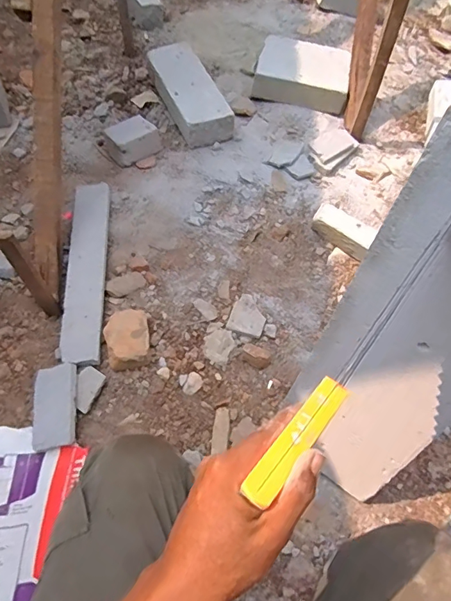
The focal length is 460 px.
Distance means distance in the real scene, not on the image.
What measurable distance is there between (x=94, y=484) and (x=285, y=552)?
1.216ft

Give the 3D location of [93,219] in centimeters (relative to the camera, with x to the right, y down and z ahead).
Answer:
(-29.5, -18.1, 102.9)

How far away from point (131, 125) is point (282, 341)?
64.3 centimetres

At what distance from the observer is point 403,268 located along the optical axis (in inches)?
20.56

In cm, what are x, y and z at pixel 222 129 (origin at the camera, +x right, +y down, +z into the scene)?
(-0.7, -44.0, 118.0)

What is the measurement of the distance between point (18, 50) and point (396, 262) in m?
1.355

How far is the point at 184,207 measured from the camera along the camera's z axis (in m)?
1.087

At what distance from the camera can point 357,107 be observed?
1218 mm

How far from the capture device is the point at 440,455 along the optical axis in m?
0.834

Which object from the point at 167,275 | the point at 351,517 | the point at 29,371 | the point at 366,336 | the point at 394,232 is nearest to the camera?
the point at 394,232

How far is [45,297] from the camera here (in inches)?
35.91

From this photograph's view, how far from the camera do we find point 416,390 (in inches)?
23.32

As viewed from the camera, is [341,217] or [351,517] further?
[341,217]

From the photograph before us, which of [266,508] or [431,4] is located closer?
[266,508]

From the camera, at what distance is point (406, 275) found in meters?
0.525

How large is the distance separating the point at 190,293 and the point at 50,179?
359 mm

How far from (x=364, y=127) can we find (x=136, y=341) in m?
0.857

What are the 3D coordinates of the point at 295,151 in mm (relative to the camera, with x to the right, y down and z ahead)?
(180, -386, 1191)

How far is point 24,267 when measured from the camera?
80.4 cm

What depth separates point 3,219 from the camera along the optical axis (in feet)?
3.367

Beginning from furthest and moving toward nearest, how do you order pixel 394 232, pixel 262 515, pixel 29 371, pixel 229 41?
1. pixel 229 41
2. pixel 29 371
3. pixel 394 232
4. pixel 262 515

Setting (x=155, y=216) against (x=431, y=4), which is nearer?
(x=155, y=216)

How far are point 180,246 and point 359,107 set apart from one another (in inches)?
24.32
